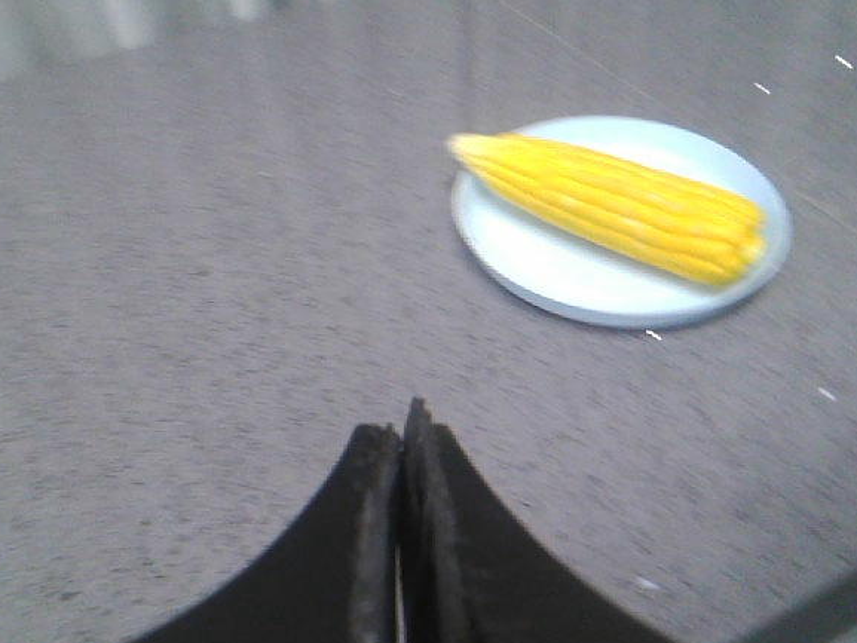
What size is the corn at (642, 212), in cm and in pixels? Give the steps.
Physical span ≈ 18.6 cm
Edge pixels: (451, 149), (761, 252)
Apparent span = √((761 - 451)² + (252 - 149)²) = 327 px
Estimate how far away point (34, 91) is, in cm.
61.6
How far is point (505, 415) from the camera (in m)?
0.35
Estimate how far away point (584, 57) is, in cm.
59.8
